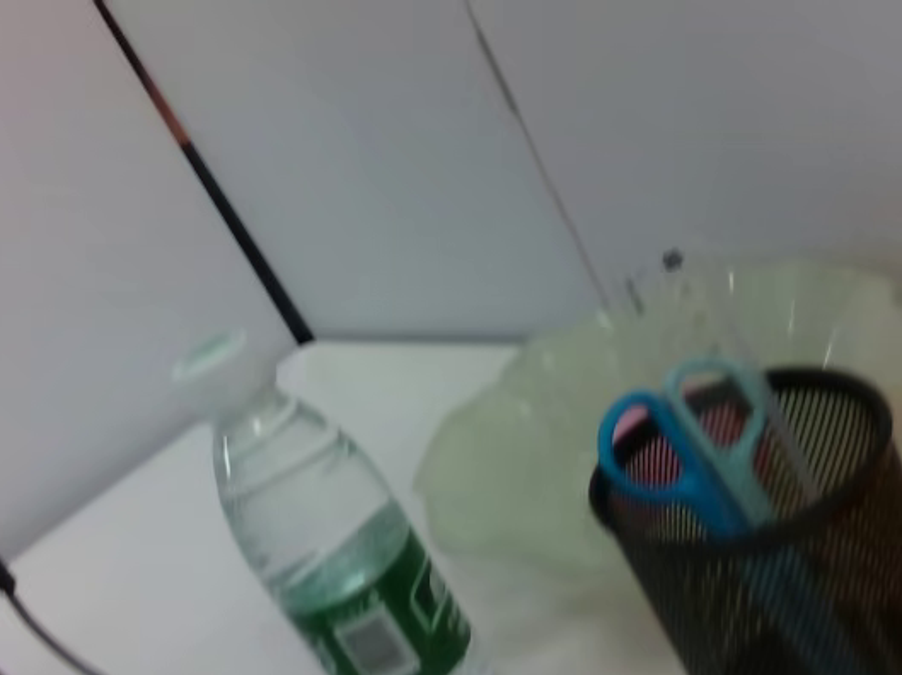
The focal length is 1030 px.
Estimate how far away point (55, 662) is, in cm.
63.5
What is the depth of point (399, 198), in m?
0.717
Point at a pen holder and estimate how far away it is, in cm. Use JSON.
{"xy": [768, 582], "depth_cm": 26.8}
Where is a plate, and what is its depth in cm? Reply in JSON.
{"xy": [546, 428], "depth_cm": 52.2}
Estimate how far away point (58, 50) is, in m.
0.837
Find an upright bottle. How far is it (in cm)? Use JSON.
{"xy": [345, 588], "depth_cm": 36.3}
